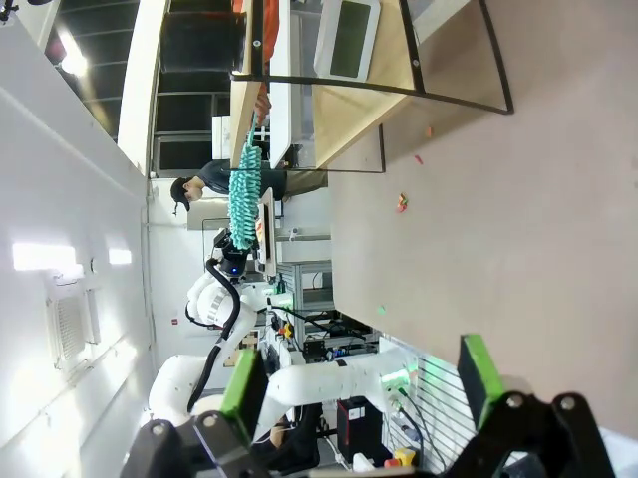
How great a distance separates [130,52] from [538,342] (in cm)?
642.1

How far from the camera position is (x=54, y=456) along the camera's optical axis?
180.8cm

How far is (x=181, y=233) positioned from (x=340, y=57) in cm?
601.6

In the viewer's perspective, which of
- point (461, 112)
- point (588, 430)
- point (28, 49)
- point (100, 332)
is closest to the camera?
point (588, 430)

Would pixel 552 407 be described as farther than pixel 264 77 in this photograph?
No

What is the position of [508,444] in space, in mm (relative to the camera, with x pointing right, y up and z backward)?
(51, -51, -75)

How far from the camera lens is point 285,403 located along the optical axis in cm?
86.1

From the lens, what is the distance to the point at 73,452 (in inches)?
84.02

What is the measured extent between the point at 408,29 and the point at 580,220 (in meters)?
0.293

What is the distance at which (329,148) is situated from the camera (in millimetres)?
638

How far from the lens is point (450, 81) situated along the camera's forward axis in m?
0.510

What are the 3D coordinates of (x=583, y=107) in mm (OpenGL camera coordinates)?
(293, 153, -290)

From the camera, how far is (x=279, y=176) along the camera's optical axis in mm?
2425

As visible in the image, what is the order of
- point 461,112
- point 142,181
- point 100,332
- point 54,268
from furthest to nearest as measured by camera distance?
point 142,181 → point 100,332 → point 54,268 → point 461,112

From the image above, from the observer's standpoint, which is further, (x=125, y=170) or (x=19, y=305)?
(x=125, y=170)

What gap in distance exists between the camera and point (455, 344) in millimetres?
554

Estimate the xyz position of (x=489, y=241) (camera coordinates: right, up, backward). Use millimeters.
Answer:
(252, 11, -470)

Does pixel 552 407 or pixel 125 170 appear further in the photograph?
pixel 125 170

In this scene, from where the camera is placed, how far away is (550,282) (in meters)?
0.365

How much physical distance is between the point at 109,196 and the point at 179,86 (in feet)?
9.428

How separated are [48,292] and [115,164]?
96.53 inches

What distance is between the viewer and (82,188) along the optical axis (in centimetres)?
311.0

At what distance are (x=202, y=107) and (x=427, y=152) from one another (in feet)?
20.466
